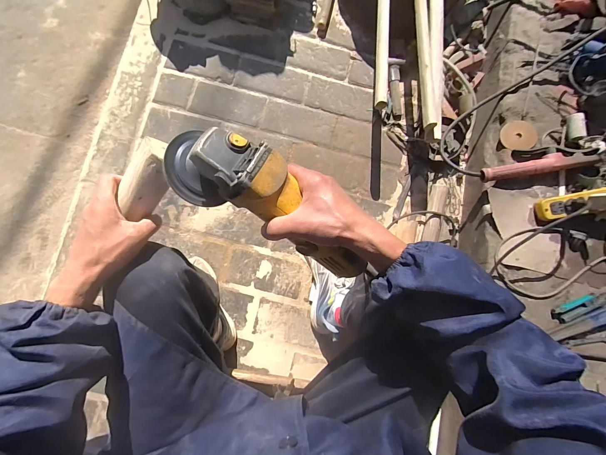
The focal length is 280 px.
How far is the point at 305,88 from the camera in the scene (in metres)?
0.979

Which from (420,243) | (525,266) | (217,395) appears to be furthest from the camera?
(525,266)

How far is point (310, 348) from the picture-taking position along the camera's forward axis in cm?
84.1

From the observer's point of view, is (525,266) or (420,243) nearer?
(420,243)

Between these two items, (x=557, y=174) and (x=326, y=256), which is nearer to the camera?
(x=326, y=256)

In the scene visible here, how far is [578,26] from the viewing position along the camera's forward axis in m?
0.886

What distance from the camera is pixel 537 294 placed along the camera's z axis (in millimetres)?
717

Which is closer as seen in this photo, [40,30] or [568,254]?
[568,254]

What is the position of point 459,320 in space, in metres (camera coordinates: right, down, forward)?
(0.156, 0.092, 0.283)

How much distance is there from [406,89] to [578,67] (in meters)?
0.483

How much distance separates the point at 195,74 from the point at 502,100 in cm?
98.8

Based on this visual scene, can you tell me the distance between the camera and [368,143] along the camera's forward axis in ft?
3.162

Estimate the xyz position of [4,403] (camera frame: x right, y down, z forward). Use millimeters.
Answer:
(-273, 161, 260)

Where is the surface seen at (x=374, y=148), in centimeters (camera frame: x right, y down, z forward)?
(24.1, -26.5, 96.1)

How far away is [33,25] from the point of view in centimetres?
116.9

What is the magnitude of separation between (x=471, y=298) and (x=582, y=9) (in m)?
1.187

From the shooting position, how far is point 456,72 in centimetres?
100.2

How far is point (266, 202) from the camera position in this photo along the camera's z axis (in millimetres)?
313

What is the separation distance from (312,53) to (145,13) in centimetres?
60.2

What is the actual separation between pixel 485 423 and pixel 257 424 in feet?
0.789

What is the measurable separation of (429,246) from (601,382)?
0.822 m

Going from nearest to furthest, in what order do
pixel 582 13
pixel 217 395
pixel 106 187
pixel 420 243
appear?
pixel 420 243 < pixel 106 187 < pixel 217 395 < pixel 582 13

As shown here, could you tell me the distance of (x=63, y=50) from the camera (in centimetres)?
116.1
